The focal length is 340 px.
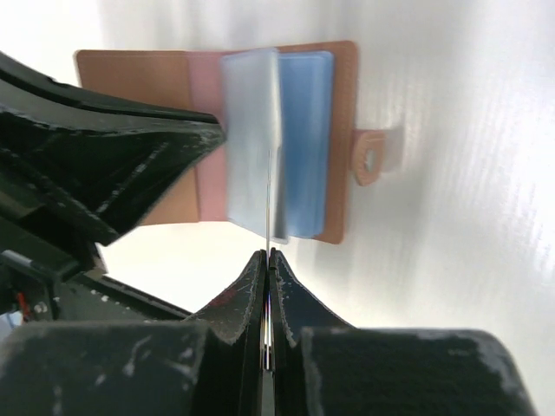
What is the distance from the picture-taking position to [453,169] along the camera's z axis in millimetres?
155

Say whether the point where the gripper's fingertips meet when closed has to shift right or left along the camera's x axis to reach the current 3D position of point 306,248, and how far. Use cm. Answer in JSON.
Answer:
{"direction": "right", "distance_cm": 2.1}

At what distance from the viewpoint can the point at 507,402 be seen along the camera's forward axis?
29mm

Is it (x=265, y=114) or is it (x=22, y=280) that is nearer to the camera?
(x=265, y=114)

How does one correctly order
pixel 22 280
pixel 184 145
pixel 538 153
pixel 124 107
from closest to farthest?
1. pixel 538 153
2. pixel 124 107
3. pixel 184 145
4. pixel 22 280

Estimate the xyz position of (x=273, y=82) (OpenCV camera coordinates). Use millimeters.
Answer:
(-2, -59, 156)

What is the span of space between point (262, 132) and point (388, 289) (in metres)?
0.108

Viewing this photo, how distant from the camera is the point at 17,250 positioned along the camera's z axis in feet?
0.432

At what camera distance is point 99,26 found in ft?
0.808

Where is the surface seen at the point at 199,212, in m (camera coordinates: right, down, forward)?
(-0.050, 0.001, 0.222)

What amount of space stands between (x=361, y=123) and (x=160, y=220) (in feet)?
0.428

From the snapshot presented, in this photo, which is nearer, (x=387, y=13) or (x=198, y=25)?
(x=387, y=13)

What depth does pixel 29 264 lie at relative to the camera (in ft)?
1.350

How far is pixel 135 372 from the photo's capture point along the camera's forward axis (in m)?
0.030

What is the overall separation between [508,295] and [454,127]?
8.2 cm

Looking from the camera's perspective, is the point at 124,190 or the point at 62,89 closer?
the point at 62,89

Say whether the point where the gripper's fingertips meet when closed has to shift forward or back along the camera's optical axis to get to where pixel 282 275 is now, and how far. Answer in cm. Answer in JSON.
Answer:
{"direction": "back", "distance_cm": 4.0}

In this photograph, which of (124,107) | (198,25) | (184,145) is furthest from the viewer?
(198,25)

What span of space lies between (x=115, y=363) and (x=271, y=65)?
5.82 inches

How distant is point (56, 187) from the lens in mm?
134

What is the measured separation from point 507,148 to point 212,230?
17.9 centimetres

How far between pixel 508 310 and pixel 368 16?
152 millimetres

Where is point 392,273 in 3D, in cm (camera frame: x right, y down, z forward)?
(6.2, 3.4, 18.2)

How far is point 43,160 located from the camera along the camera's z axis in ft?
0.425

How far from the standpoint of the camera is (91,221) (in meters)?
0.154

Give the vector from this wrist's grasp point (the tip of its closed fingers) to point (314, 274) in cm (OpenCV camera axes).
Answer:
(2.6, 1.9, 5.9)

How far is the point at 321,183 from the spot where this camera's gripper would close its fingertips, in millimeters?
57
